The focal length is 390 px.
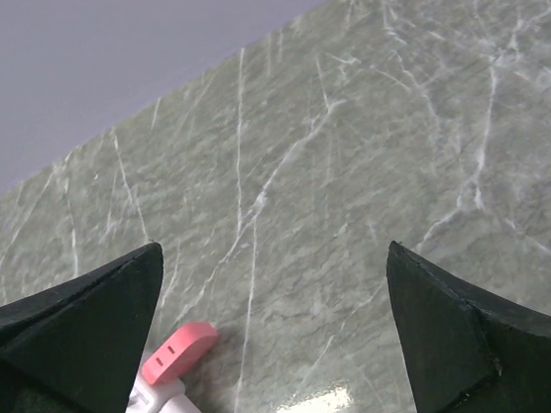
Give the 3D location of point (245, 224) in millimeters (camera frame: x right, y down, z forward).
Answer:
(-33, 19, 426)

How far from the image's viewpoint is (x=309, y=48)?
1.701 feet

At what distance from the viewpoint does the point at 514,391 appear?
63mm

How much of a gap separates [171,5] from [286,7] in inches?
6.25

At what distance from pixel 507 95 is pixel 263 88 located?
28.9 cm

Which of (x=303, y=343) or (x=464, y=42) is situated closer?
(x=303, y=343)

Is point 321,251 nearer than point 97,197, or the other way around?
point 321,251

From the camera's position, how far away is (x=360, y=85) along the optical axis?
451 mm

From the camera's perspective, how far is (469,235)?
1.058ft

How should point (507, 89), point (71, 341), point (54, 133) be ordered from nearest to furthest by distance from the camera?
point (71, 341) → point (507, 89) → point (54, 133)

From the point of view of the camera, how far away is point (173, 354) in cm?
31.0

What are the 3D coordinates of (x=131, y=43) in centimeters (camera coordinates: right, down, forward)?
(-19.9, -22.6, 54.1)

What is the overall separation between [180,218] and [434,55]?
345 millimetres

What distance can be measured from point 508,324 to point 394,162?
0.327 meters

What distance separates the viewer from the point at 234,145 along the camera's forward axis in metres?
0.491

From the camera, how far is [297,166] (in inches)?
17.05

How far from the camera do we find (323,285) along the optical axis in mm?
356

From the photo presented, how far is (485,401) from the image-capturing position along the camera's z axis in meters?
0.074

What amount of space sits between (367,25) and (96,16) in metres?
0.348

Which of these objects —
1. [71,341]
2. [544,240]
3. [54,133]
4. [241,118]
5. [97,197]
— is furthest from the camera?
[54,133]

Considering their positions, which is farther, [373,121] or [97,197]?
[97,197]

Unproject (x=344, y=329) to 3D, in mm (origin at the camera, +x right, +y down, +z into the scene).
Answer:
(59, 105, 330)

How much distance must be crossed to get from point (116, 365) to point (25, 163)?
664 millimetres
